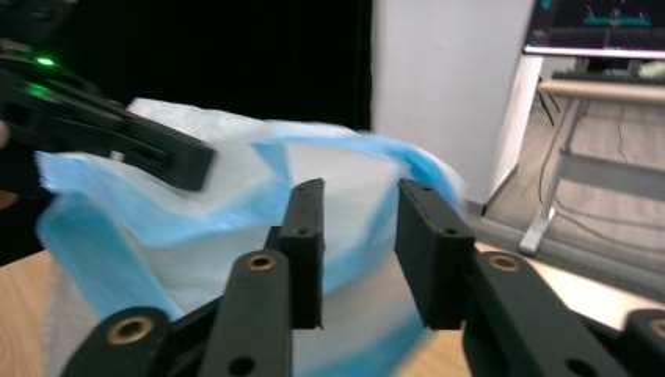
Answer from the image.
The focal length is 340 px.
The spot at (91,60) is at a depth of 98.4 cm.
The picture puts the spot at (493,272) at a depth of 6.4 cm.
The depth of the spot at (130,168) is 15.7 cm.
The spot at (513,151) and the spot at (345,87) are 122.4 cm apart.
